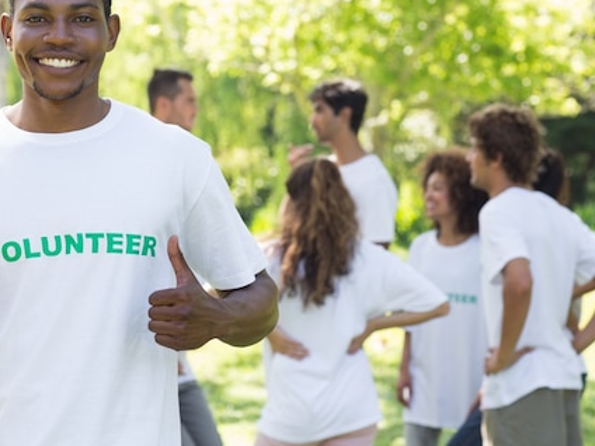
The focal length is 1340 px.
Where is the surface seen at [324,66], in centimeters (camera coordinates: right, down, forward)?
(39, -221, 1886)

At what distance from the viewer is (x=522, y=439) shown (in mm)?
4933

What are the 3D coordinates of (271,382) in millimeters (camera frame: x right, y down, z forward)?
(-100, 614, 5175)

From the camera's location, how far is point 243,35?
19037mm

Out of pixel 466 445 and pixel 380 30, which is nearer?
pixel 466 445

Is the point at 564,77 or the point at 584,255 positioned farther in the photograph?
the point at 564,77

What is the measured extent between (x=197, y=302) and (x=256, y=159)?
991 inches

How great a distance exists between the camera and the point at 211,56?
2004 cm

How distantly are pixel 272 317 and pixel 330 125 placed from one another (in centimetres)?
359

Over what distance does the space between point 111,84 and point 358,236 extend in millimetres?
21058

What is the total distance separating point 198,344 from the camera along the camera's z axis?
272 cm

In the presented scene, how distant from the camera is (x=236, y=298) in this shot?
288 centimetres

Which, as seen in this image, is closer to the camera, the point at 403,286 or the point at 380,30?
the point at 403,286

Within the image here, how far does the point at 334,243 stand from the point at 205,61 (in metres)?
20.8

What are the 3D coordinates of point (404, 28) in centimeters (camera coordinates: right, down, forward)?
(146, -265, 1825)

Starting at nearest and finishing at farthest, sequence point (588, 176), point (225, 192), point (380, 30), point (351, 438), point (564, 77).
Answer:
point (225, 192)
point (351, 438)
point (380, 30)
point (564, 77)
point (588, 176)

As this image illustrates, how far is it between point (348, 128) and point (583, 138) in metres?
24.8

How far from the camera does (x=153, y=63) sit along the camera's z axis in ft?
84.2

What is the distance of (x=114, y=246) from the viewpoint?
2.76 meters

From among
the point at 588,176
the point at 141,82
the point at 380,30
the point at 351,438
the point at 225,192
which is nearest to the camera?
the point at 225,192

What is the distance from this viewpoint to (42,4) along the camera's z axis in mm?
2830

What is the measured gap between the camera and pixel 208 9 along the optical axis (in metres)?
19.1

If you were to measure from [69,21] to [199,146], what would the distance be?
39 centimetres
